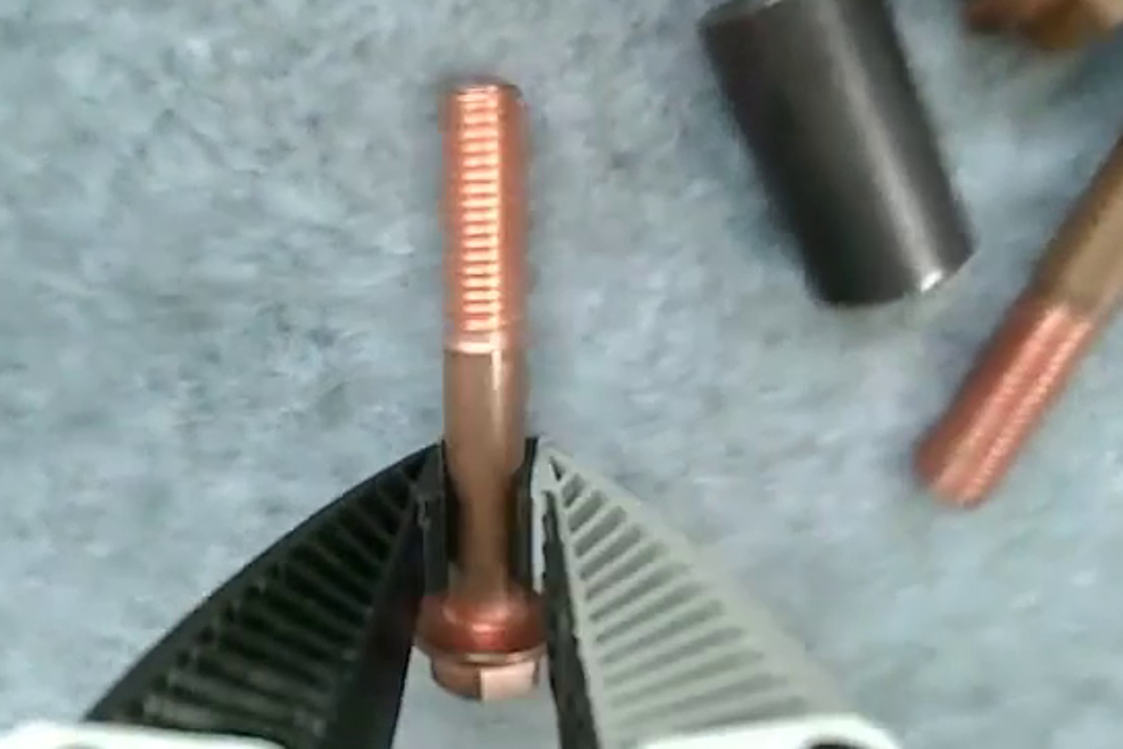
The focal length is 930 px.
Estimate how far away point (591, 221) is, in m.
0.111
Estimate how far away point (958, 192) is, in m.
0.108
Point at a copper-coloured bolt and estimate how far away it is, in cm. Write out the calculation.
Location: (482, 630)
Endpoints: (479, 81), (479, 698)
Size in the image = 698 - 81 = 617 px
True size: about 7.6 cm
Depth = focal length * true size / size in the image = 930 * 7.6 / 617 = 11.5 cm
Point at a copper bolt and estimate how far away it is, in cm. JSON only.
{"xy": [1115, 228], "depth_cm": 10.1}
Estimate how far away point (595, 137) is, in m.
0.108
